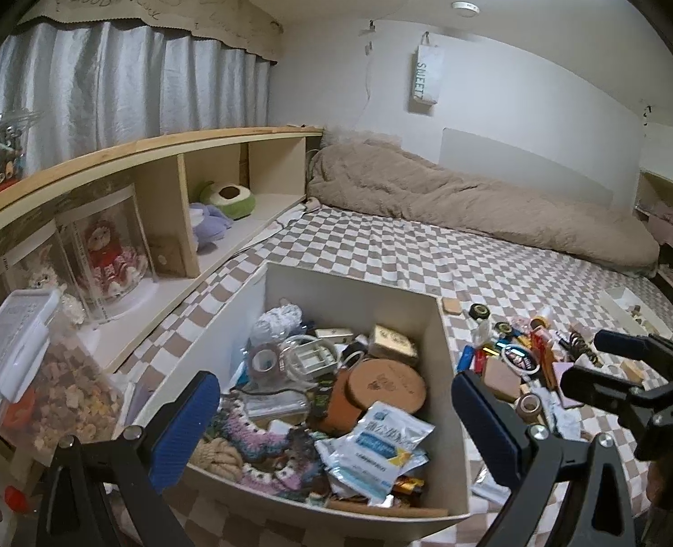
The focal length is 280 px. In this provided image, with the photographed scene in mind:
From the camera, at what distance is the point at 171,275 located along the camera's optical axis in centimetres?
50.4

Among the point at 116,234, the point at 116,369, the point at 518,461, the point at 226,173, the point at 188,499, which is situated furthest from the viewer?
the point at 226,173

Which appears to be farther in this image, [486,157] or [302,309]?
[486,157]

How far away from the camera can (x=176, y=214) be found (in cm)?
43.9

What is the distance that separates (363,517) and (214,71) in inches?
47.36

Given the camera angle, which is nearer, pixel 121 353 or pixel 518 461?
pixel 518 461

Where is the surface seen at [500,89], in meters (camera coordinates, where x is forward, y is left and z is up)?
(0.961, -0.804, 0.926)

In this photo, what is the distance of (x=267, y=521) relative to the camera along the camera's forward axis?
181 millimetres

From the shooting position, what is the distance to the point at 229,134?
0.512 meters

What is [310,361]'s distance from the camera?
343 millimetres

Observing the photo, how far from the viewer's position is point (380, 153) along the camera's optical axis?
1.045 meters

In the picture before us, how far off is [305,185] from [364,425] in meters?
0.999

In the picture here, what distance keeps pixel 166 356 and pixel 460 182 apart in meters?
1.184

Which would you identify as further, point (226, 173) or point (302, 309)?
point (226, 173)

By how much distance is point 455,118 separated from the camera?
3.609 ft

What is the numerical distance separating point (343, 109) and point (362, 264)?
0.939 m

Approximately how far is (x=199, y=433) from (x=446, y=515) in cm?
18.7

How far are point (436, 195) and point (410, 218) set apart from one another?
152 millimetres

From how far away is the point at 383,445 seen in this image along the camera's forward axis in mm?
219

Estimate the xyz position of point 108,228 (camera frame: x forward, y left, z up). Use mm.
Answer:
(389, 430, 96)

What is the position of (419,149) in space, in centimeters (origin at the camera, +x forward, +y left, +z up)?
(121.4, -40.4, 60.7)

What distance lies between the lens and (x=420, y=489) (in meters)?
0.200

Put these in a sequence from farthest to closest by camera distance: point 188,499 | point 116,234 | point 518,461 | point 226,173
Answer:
point 226,173
point 116,234
point 188,499
point 518,461
